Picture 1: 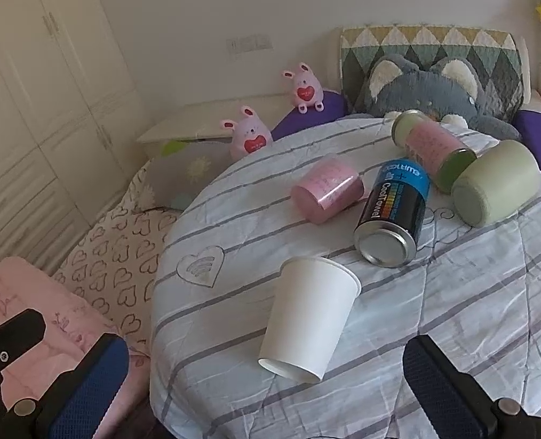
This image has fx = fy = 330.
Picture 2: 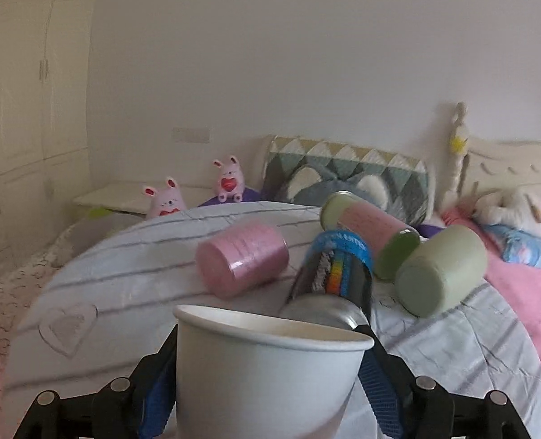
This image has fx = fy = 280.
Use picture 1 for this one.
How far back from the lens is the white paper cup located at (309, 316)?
23.7 centimeters
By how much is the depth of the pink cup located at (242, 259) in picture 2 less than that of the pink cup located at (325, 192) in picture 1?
13.8 centimeters
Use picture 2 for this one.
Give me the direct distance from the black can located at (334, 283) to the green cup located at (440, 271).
11.3 centimeters
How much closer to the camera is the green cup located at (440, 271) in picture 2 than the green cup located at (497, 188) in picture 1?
8.3 centimeters
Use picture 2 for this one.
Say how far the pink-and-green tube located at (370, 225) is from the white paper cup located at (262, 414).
26.1 centimeters
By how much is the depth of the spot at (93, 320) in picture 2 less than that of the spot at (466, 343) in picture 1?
3.5 centimeters
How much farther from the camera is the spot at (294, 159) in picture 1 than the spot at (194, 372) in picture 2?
46.1 centimeters
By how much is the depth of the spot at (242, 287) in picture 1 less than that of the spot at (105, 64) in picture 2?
109.3 centimeters
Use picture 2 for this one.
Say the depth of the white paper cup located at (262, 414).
6.3 centimeters
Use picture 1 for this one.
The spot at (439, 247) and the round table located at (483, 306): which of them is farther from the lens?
the spot at (439, 247)
